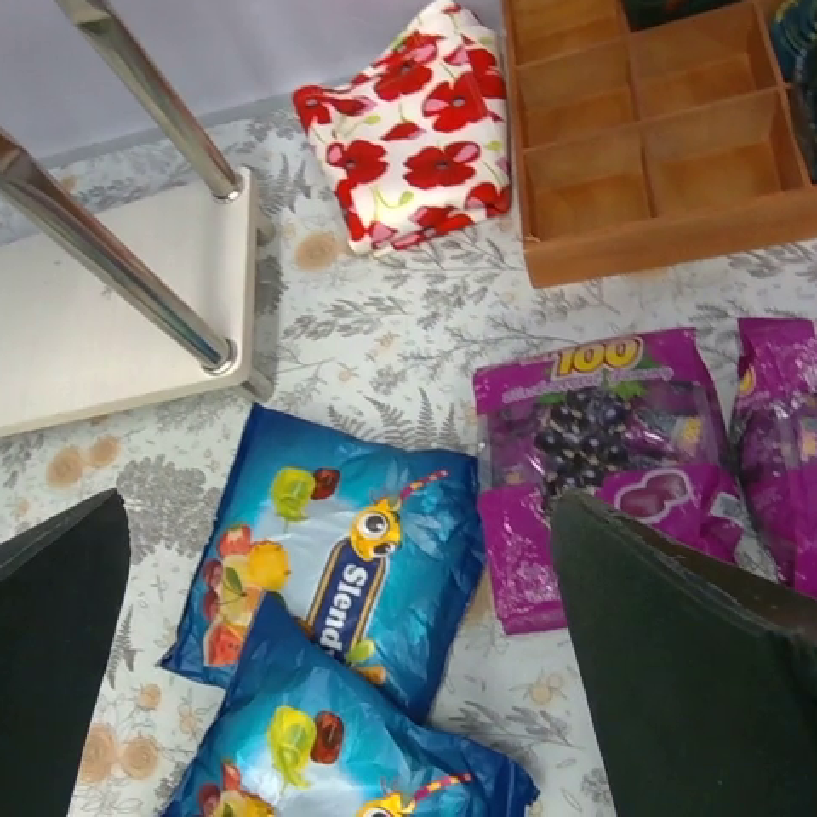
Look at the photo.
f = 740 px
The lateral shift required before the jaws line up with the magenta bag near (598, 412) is 14.2 centimeters right.
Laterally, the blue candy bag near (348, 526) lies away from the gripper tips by 0.4 centimeters right.
